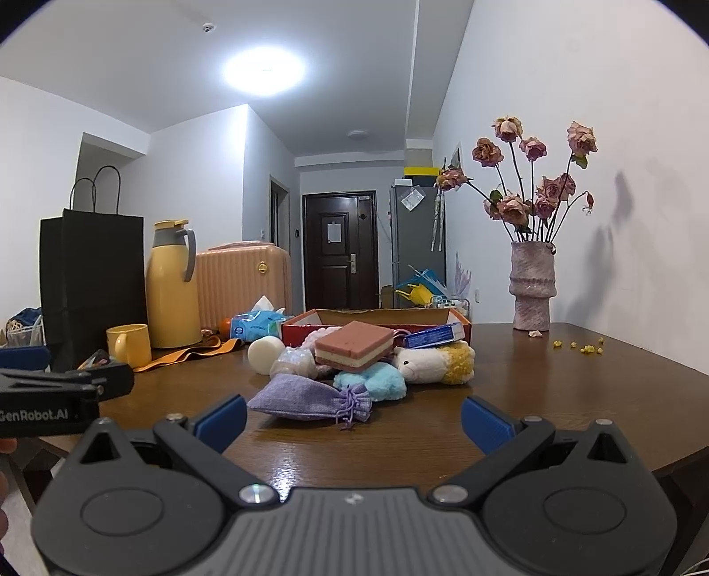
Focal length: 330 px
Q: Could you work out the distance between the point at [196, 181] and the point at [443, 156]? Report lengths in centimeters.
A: 252.1
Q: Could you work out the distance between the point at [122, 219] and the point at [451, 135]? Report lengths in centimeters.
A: 270.1
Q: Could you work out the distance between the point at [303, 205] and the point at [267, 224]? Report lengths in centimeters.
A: 154.7
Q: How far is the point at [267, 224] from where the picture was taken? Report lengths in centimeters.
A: 362.6
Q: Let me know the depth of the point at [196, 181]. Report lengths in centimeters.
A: 288.5
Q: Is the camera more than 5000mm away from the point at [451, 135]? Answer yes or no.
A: No.
